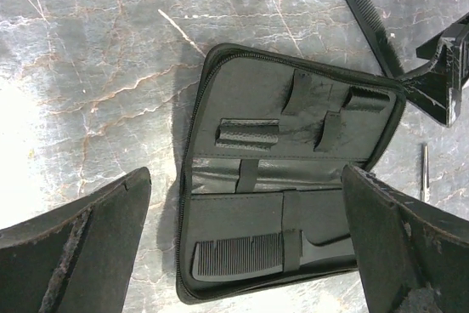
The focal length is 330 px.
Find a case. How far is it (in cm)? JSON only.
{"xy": [237, 90], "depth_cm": 26.2}
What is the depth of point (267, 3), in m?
0.286
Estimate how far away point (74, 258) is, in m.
0.084
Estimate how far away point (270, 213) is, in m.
0.311
